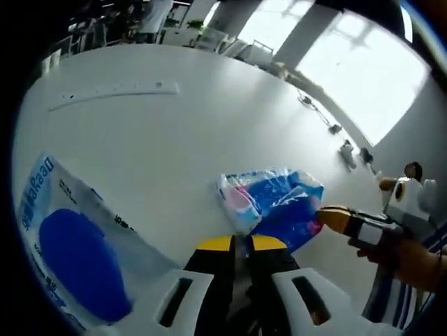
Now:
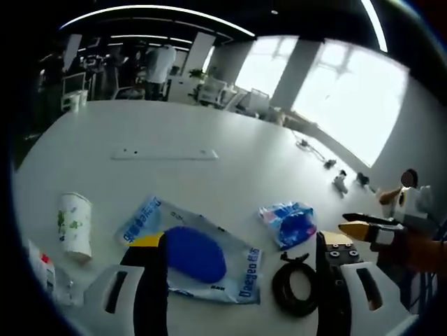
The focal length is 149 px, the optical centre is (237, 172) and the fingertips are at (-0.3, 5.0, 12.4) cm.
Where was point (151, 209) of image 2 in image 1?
[41, 178]
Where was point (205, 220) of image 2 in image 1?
[97, 200]
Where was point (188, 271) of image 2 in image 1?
[67, 284]
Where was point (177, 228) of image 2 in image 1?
[59, 212]
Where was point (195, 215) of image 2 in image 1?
[86, 188]
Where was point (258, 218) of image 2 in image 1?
[217, 195]
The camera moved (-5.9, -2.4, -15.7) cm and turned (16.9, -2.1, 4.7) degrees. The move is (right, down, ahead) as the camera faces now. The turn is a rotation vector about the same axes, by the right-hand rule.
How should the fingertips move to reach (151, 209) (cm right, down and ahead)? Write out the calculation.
In image 1: (41, 178)
Lens distortion: too large to triangulate
Depth by eye ≈ 19.7 cm
Right of the camera ≈ -13.4 cm
Down from the camera ≈ 5.8 cm
Offset = (right, down, depth) - fingertips = (-13.4, 5.8, 19.7) - (-0.3, 5.0, 12.4) = (-13.1, 0.8, 7.3) cm
Between the fingers? no
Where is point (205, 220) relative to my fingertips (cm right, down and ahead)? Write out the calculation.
In image 1: (97, 200)
Lens distortion: too large to triangulate
Depth by eye ≈ 23.0 cm
Right of the camera ≈ -5.2 cm
Down from the camera ≈ 7.9 cm
Offset = (right, down, depth) - fingertips = (-5.2, 7.9, 23.0) - (-0.3, 5.0, 12.4) = (-4.9, 2.9, 10.6) cm
Between the fingers? no
